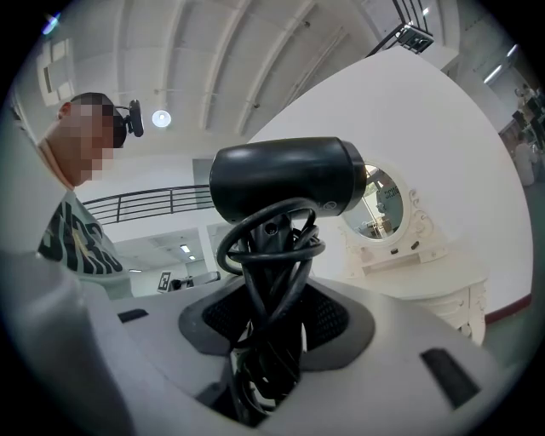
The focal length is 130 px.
What is the direct line distance between the hair dryer at 285,180 and point 237,156, in cm? Just the number.
4.3

What is the direct line distance between point 313,171 and point 192,227, in cm? Just the number.
357.2

What is the direct line distance between point 325,167 and point 358,259, in cm? Just the number.
106.6

What is the direct line distance between point 170,190 and point 261,233, in cm? Just the number.
428.5

Determine whether point 313,171 is positioned at a distance of less than 4 centimeters from the camera.
No.

How far does the camera sit from point 358,259, in cm? Just the number.
87.2

The hair dryer at 285,180 — depth, in cm? Just the number.
9.0

Let me know the depth of point 325,167. (Unit: cm) Just the number.
8.7

